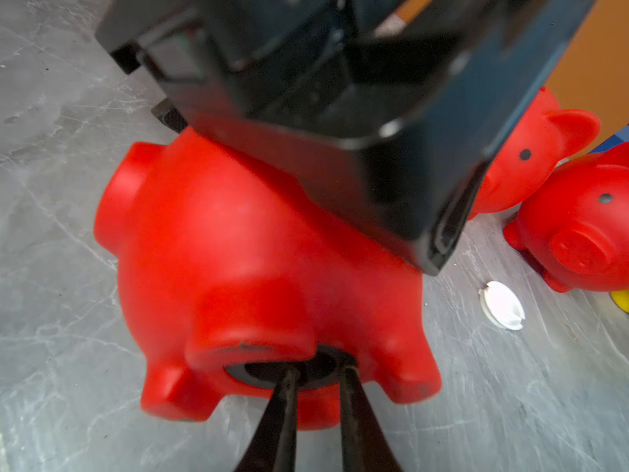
deeper object, the point at (491, 447) vs the point at (533, 343):
The point at (533, 343).
the point at (508, 188) depth from viewpoint:
0.20 m.
sensor-to-point at (585, 341) distance:
0.22 m.
the point at (37, 28) depth:
0.21 m.
distance between the point at (126, 281) and the point at (37, 28):
0.28 m.
